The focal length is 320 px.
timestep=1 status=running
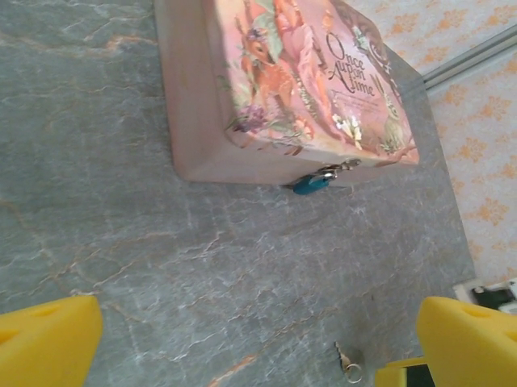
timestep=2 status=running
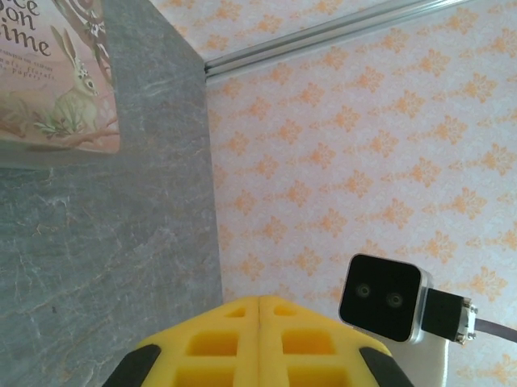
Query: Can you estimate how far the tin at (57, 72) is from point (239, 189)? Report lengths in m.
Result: 0.51 meters
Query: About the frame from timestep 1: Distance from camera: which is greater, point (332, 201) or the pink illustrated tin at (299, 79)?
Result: point (332, 201)
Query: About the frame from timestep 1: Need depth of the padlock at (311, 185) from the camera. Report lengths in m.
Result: 0.29 meters
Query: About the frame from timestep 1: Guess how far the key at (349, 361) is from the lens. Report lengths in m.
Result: 0.30 meters
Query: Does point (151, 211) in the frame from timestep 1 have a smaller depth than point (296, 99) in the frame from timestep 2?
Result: yep
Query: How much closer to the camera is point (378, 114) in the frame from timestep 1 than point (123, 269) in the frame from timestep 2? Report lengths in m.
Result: 0.08 meters
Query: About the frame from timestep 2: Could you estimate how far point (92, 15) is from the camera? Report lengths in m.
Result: 0.28 meters
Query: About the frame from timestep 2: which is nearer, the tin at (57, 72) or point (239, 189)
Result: the tin at (57, 72)
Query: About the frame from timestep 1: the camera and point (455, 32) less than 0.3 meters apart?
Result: nope
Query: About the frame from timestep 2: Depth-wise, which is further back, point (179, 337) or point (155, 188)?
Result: point (155, 188)
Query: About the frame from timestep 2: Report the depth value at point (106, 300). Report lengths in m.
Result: 0.35 meters
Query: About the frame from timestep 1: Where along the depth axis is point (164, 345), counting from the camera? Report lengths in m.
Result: 0.20 meters
